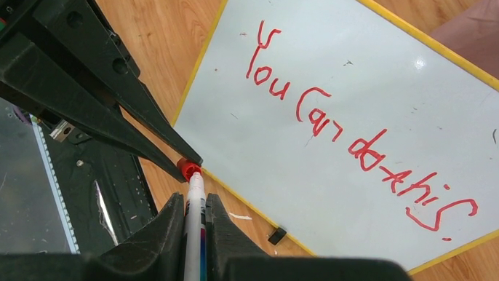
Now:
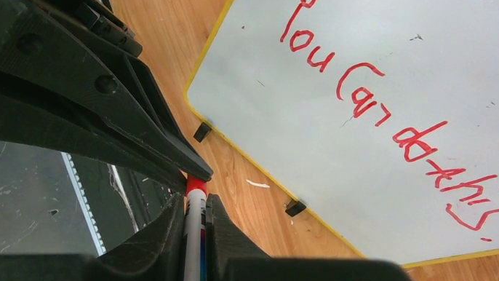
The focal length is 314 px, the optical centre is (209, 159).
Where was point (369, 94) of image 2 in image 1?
[322, 113]
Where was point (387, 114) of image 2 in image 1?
[339, 129]
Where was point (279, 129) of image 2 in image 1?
[254, 157]
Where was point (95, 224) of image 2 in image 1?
hidden
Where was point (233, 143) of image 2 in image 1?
[215, 177]
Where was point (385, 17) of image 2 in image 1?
[322, 49]
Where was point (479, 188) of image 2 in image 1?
[427, 187]
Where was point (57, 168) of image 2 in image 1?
[48, 210]
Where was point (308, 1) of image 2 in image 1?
[263, 44]
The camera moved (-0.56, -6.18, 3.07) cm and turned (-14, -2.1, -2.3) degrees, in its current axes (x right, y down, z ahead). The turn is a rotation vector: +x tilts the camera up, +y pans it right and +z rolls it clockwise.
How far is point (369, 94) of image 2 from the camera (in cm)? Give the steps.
In image 1: (322, 113)
Lens distortion: small
Without the rotation = (322, 113) rotated by (14, 2.1, 2.3) degrees = (347, 34)
Disparity in y = 34 - 94 = -60 px
Pixels from centre = 34 - 159 = -125 px
Depth = (focal length * move down - pixels from centre * move ahead) / disparity = (314 * (-6.18) - (-125) * 3.07) / (-60) = (-1940.52 - (-383.75)) / (-60) = -1556.77 / (-60) = 25.9 cm
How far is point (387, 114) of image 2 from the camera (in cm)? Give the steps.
In image 1: (339, 129)
Lens distortion: small
Without the rotation = (339, 129) rotated by (14, 2.1, 2.3) degrees = (363, 53)
Disparity in y = 53 - 114 = -61 px
Pixels from centre = 53 - 159 = -106 px
Depth = (focal length * move down - pixels from centre * move ahead) / disparity = (314 * (-6.18) - (-106) * 3.07) / (-61) = (-1940.52 - (-325.42)) / (-61) = -1615.1 / (-61) = 26.5 cm
